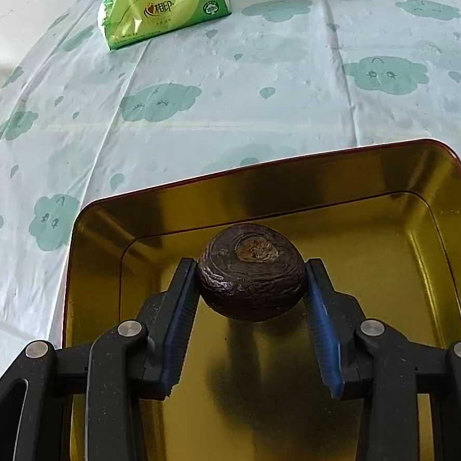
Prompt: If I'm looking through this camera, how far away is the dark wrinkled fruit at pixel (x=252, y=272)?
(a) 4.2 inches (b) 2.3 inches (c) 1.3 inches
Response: a

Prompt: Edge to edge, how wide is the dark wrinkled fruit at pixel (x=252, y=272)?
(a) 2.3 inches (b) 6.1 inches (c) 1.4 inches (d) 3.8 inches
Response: c

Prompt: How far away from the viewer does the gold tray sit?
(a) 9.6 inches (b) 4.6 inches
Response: b

